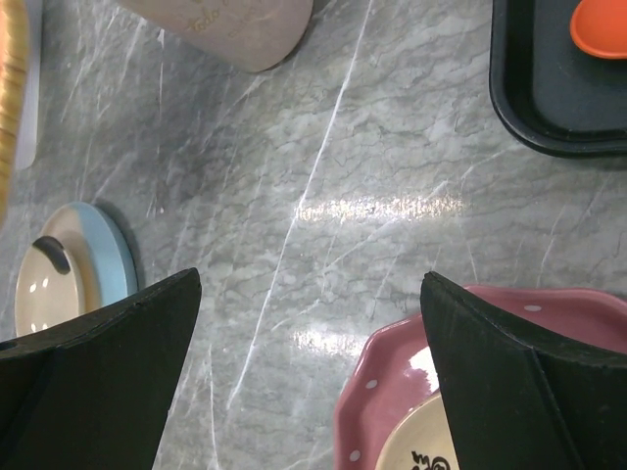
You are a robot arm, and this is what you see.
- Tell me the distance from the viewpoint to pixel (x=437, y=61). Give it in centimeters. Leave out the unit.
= 21.0
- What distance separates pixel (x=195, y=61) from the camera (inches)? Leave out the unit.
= 12.6
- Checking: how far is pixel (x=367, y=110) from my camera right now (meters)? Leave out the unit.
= 0.233
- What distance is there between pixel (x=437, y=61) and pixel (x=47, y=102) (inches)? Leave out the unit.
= 19.1
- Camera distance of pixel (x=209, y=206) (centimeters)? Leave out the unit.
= 30.6
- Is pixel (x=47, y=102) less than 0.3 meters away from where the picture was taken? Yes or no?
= No
